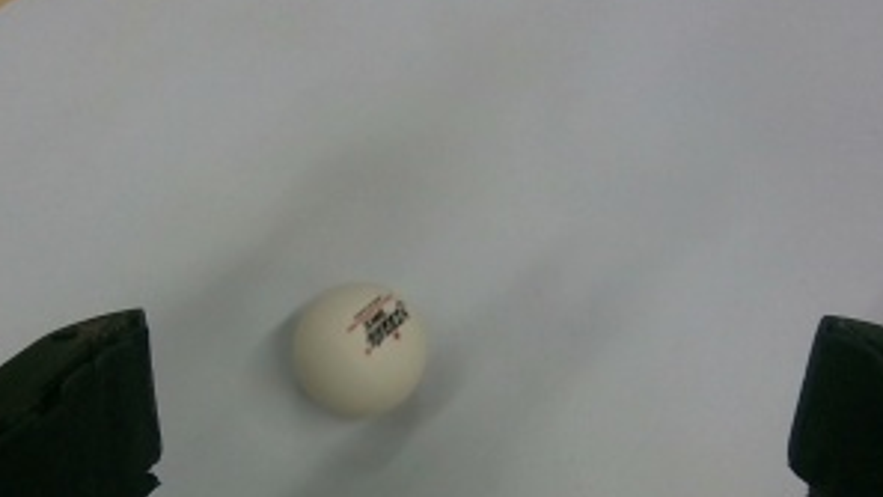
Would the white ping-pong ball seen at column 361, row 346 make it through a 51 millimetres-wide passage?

Yes

